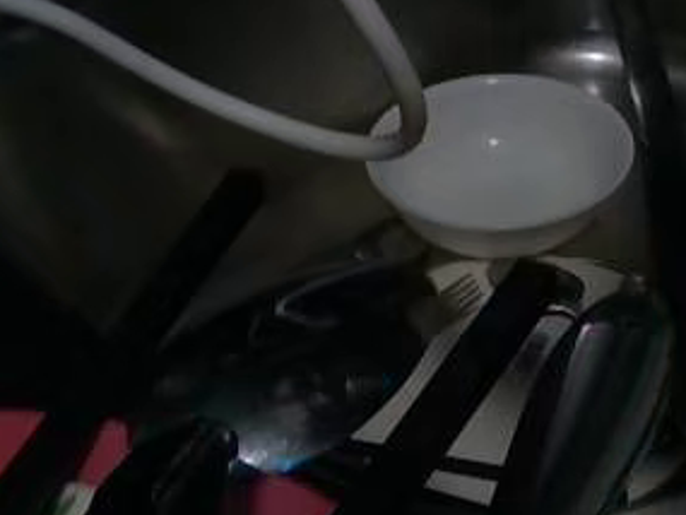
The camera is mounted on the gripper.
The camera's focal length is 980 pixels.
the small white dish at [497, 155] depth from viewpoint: 53.7 centimetres
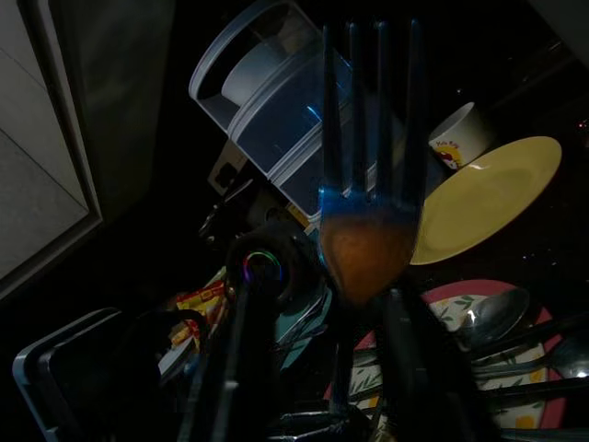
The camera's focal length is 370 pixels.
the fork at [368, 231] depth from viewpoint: 9.4 centimetres
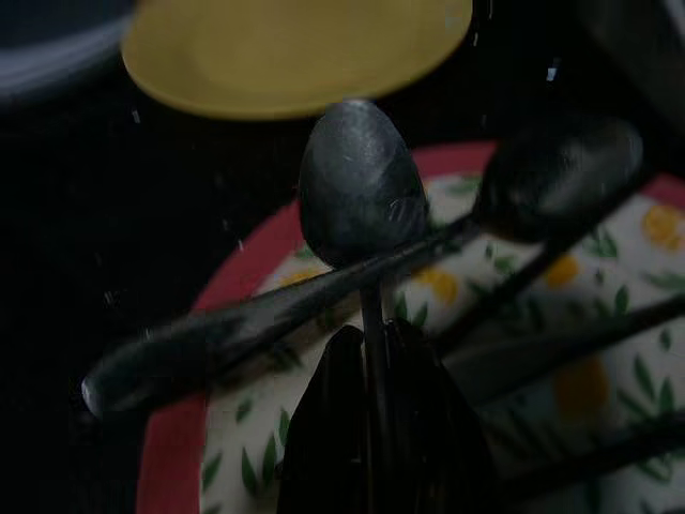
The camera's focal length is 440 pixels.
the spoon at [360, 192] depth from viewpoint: 12.2 centimetres
